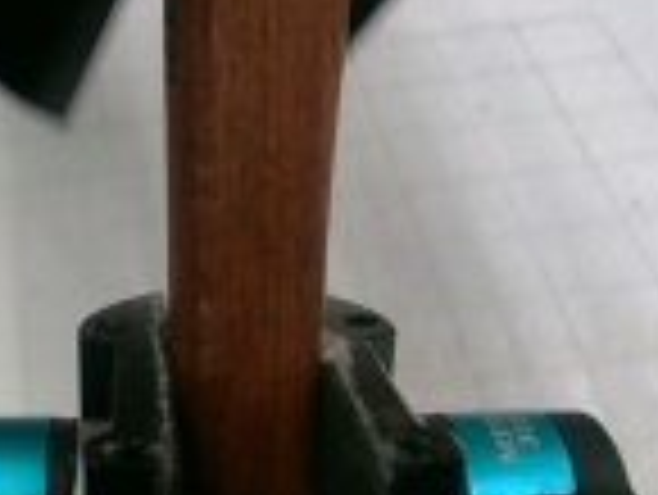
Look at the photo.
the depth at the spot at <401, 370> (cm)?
Approximately 21.8 cm.
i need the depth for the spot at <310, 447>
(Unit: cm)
Approximately 8.9 cm.
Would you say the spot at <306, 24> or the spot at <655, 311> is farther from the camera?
The spot at <655, 311>.
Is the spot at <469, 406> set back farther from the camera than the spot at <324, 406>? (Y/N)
Y.
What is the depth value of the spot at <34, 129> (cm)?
Approximately 26.9 cm.
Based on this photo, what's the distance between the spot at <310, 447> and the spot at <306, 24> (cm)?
Approximately 3.6 cm.
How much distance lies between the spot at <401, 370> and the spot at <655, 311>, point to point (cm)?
Approximately 5.8 cm.
